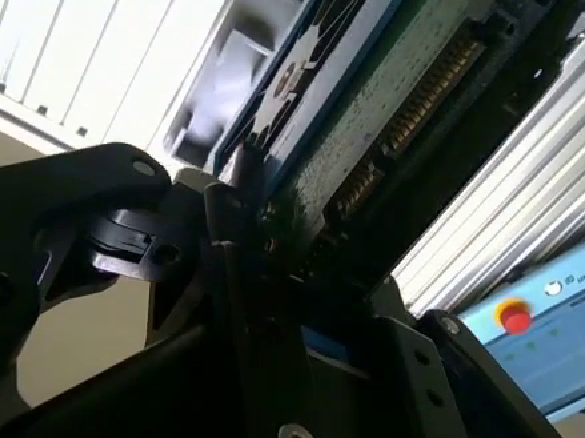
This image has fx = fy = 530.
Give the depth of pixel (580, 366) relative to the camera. approximately 24.2 in
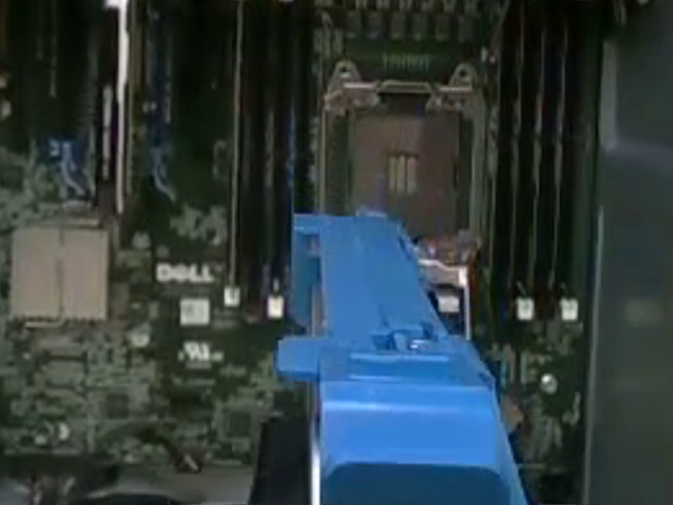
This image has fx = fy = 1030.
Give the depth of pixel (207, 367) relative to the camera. approximately 19.3 in
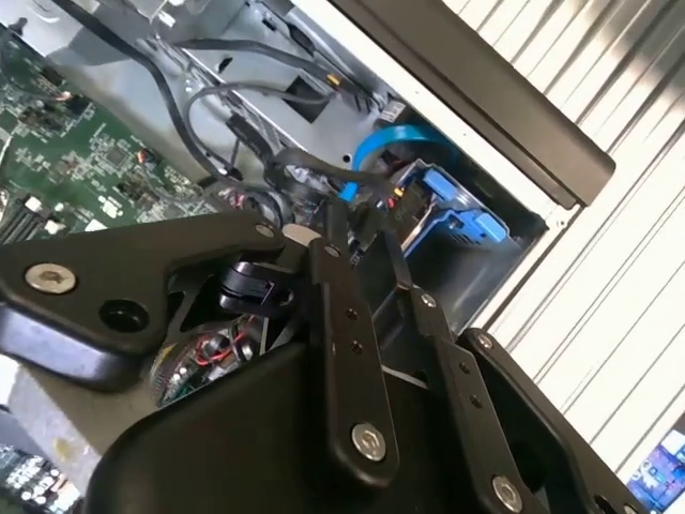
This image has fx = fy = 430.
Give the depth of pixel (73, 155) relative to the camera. approximately 12.5 in
